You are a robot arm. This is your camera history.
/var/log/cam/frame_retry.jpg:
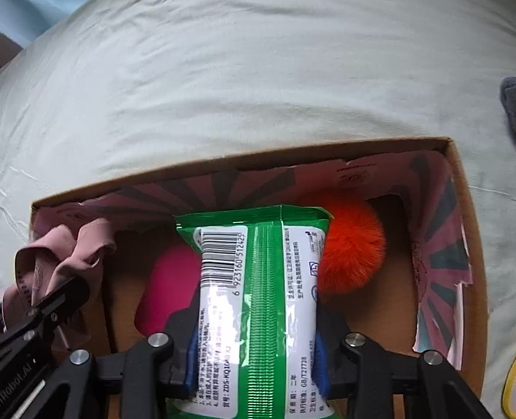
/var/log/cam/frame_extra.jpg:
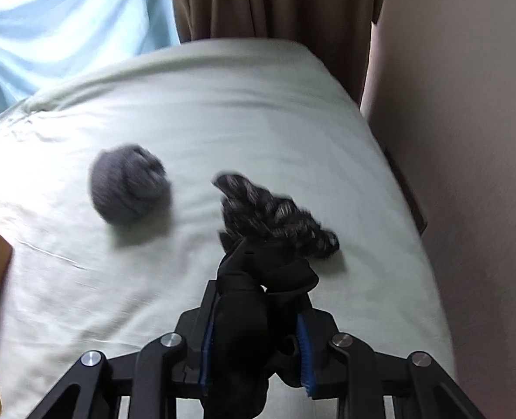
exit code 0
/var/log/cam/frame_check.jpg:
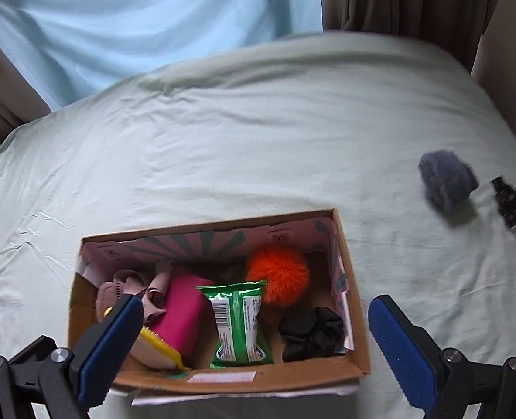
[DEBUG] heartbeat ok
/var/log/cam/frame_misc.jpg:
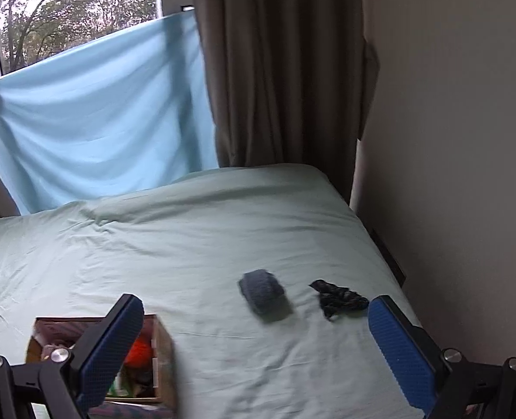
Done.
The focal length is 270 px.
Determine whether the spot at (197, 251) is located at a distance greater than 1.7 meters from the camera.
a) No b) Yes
a

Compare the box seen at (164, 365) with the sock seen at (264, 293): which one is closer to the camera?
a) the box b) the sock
a

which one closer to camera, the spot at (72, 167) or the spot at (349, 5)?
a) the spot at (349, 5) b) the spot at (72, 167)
a

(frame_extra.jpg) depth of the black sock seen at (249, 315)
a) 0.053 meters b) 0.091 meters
b

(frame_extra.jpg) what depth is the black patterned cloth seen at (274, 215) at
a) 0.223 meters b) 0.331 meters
a

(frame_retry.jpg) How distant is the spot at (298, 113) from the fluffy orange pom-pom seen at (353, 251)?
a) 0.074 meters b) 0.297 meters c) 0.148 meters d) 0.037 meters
c

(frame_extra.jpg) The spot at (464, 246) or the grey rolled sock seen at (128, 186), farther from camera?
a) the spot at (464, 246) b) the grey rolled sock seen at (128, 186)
a

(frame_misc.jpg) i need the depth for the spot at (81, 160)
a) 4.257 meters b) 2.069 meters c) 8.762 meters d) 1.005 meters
d

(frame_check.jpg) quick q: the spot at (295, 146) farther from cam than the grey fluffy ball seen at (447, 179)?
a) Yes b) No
a

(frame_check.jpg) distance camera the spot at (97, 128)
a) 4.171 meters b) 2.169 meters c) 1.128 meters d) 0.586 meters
d

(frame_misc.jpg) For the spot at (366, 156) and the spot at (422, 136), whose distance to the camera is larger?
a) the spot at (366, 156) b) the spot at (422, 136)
a

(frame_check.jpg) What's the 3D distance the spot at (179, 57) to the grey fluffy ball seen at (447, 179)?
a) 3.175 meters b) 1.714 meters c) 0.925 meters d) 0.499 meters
c

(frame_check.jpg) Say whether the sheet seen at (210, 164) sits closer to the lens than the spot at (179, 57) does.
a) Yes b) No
a

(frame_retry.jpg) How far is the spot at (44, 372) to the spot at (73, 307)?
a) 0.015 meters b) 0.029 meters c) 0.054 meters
c

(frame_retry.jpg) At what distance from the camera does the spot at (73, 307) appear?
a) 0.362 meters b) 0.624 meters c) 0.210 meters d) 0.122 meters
d

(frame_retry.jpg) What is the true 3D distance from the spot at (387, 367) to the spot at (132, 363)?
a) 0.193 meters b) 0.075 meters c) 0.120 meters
b

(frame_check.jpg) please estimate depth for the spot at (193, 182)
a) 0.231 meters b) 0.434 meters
b

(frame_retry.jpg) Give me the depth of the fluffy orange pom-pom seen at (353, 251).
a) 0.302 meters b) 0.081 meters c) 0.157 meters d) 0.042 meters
c

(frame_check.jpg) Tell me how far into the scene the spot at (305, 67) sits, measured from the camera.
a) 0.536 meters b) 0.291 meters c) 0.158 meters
a

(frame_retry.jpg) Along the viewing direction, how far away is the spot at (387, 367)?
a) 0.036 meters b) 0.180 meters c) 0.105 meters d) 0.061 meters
d

